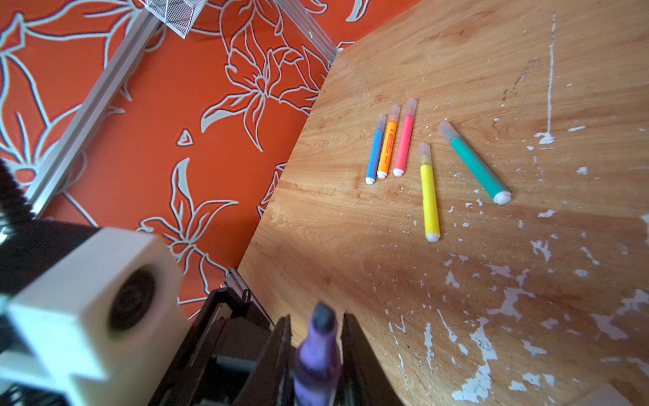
If the fingertips moved straight toward the purple pen at 318,367 and could travel 3 inches, would they fall short of it? no
In the image, does the gripper appear to the left of the yellow pen at 431,219? yes
Which way, left or right, should the green pen at 497,189 be dragged across the image to reach the purple pen at 318,367? left
Is the gripper horizontally offset to the right of the translucent pen cap at 395,112? no
Can you confirm whether the gripper is to the right of the blue pen at 375,157? no
Judging by depth from the camera, is the green pen at 497,189 closer or farther than the blue pen at 375,157? closer
